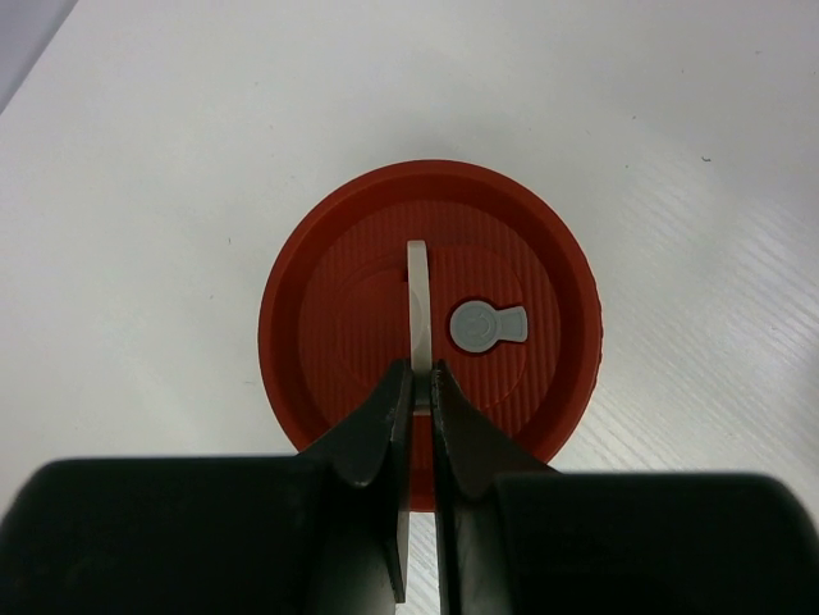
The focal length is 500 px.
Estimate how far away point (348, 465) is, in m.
0.074
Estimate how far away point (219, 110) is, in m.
0.251
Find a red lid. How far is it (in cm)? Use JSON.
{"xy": [334, 320], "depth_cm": 17.5}
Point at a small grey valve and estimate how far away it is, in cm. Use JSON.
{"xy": [479, 326], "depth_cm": 16.0}
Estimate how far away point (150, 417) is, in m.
0.259
